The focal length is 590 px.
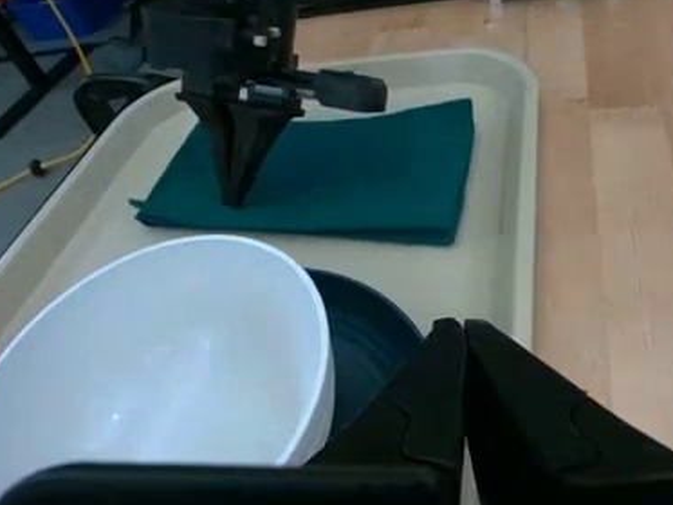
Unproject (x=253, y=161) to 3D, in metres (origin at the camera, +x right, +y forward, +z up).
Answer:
(-0.054, 0.390, 0.060)

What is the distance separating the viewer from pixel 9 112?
2.86 metres

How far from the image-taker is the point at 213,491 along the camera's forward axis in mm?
36

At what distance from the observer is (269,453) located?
0.25m

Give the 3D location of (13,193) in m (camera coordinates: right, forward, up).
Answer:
(-1.256, 2.382, 0.229)

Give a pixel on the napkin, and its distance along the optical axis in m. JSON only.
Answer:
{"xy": [345, 170], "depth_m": 0.404}

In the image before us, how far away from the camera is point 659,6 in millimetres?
465

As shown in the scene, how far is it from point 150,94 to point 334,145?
0.659ft

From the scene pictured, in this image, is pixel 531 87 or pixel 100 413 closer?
pixel 100 413

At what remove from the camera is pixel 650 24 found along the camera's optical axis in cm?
45.0

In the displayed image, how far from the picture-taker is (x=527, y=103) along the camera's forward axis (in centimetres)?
38.3

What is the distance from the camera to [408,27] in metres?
0.55

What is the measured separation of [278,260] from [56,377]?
112mm

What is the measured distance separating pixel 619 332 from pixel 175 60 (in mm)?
283

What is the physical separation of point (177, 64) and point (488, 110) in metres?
0.21

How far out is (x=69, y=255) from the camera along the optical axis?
0.43 metres

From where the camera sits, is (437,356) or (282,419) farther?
(282,419)

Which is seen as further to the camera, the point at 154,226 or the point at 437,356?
the point at 154,226

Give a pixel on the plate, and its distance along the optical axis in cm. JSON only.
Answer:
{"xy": [359, 336], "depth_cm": 29.3}
